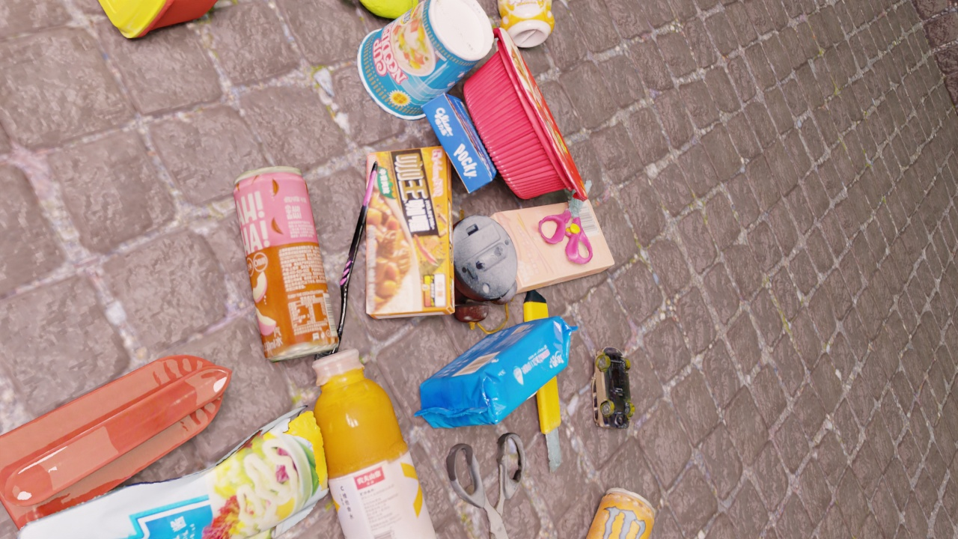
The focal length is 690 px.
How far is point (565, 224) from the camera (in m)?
0.755
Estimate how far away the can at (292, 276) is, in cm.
54.3
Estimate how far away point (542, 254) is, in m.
0.743
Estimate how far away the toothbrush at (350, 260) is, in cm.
59.5
